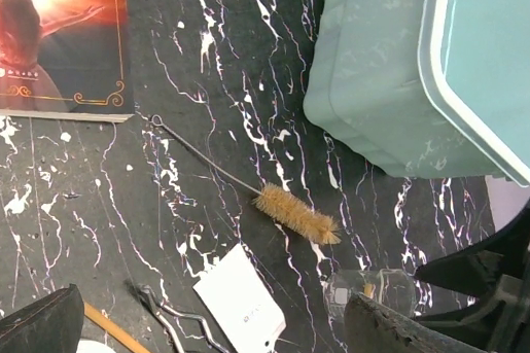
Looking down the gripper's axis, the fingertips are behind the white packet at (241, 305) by 0.120 m.
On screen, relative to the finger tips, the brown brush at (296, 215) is higher.
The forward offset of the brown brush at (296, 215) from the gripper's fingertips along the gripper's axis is 0.190 m.
